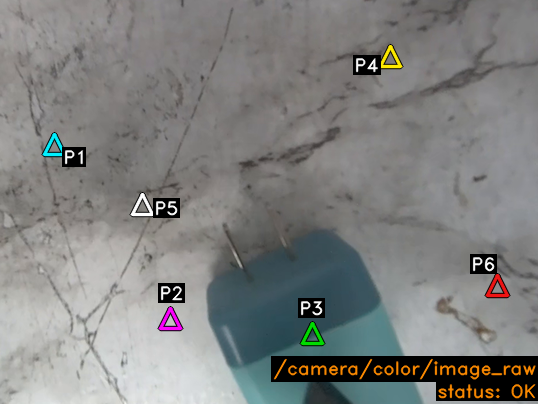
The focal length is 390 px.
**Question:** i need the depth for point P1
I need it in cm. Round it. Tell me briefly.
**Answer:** It's about 11 cm away.

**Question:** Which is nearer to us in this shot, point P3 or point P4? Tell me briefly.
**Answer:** Point P3, it seems.

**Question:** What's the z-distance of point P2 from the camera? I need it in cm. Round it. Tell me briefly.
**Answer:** Maybe 12 cm.

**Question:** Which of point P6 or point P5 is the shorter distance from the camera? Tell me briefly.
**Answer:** Point P5.

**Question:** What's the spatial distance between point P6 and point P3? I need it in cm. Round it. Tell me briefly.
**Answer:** ~7 cm

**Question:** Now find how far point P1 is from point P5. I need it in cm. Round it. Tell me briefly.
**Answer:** roughly 3 cm

